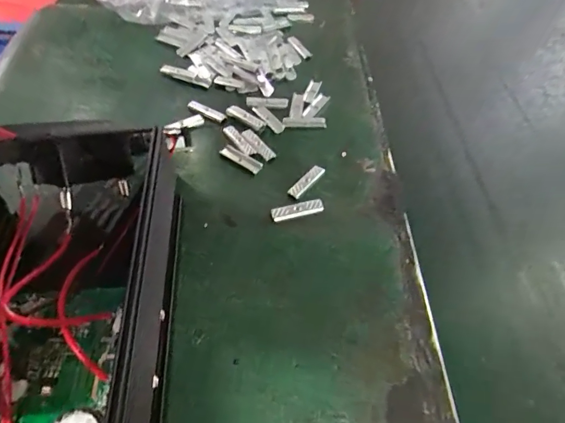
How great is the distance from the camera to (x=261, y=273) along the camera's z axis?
20.5 centimetres

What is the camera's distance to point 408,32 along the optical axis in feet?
3.127

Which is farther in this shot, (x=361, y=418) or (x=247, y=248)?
(x=247, y=248)

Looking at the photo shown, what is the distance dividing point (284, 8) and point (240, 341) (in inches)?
12.35

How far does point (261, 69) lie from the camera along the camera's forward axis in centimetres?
30.4

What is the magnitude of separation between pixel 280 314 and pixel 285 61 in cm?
21.2

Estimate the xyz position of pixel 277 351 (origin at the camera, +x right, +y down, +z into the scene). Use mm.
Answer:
(-2, 65, 181)

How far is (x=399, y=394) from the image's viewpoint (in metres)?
0.169

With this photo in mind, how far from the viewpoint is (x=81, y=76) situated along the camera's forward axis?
0.983 feet

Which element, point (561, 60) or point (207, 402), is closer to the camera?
point (207, 402)

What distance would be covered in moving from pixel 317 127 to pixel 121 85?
0.157 meters

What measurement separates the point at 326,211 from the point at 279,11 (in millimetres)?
238

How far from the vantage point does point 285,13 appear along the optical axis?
36.8cm

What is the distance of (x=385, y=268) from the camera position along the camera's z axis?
20.9 cm

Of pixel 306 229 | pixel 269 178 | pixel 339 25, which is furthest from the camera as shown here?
pixel 339 25

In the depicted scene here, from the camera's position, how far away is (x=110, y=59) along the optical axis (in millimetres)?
312

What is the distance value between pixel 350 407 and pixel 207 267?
0.313ft

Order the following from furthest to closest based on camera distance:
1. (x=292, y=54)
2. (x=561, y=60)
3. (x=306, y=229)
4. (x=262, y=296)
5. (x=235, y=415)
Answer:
(x=561, y=60) > (x=292, y=54) > (x=306, y=229) > (x=262, y=296) > (x=235, y=415)

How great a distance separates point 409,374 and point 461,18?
1002 millimetres

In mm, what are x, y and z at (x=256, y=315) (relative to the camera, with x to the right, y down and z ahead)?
(-13, 51, 191)

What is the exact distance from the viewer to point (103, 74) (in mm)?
303

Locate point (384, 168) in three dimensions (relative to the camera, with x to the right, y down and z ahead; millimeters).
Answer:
(67, -28, 255)

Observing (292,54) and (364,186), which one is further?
(292,54)
